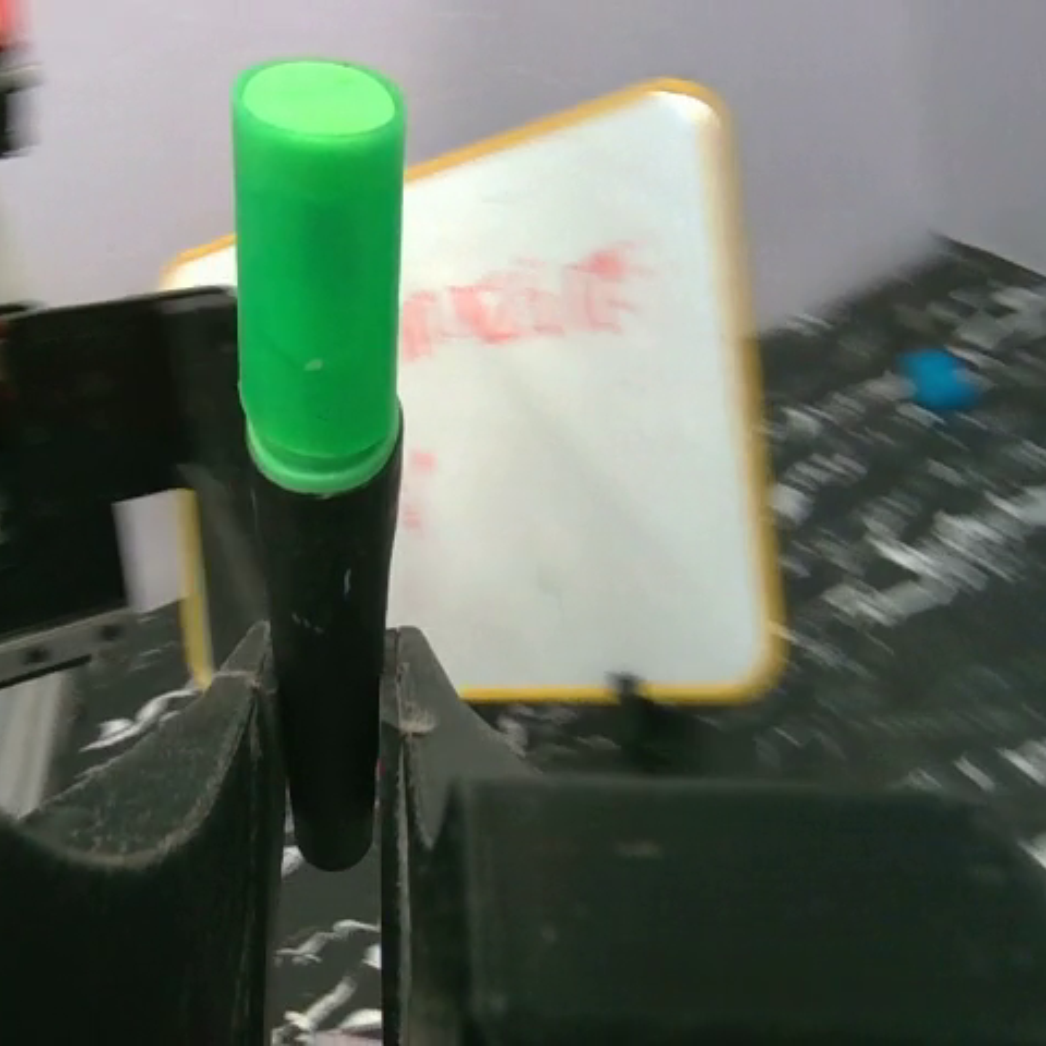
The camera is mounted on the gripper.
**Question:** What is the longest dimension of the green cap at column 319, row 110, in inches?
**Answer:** Approximately 1.5 in.

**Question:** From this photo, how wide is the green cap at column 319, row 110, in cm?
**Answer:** Best guess: 1.4 cm.

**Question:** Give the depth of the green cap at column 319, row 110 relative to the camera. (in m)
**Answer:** Roughly 0.074 m from the viewpoint.

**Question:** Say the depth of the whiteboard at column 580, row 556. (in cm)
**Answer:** Looks like 45.2 cm.

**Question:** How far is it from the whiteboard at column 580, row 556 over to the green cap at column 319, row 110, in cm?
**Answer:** My estimate is 39.3 cm.

